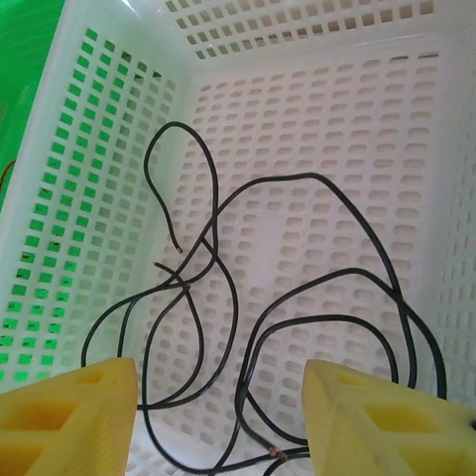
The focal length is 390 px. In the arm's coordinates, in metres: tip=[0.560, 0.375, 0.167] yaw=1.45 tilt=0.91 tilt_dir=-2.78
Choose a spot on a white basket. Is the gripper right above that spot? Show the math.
White basket: at (396, 98)
Going straight down, the gripper lands at: (351, 368)
Offset right in the image ≈ 0.041 m
Offset up in the image ≈ 0.149 m
Image right, in the arm's axes = (cos(yaw), sin(yaw)) = (cos(1.45), sin(1.45)) = (0.121, 0.993)
Image up, in the arm's axes = (-sin(yaw), cos(yaw)) = (-0.993, 0.121)
Move = offset right × image right + offset up × image up = 0.041 × (0.121, 0.993) + 0.149 × (-0.993, 0.121) = (-0.143, 0.059) m
New position = tip + move = (0.560, 0.375) + (-0.143, 0.059) = (0.417, 0.434) m
Length of the move = √((-0.143)² + 0.059²) = 0.155 m
Lined up (within 0.02 m)? 0.155 ≥ 0.02, so no
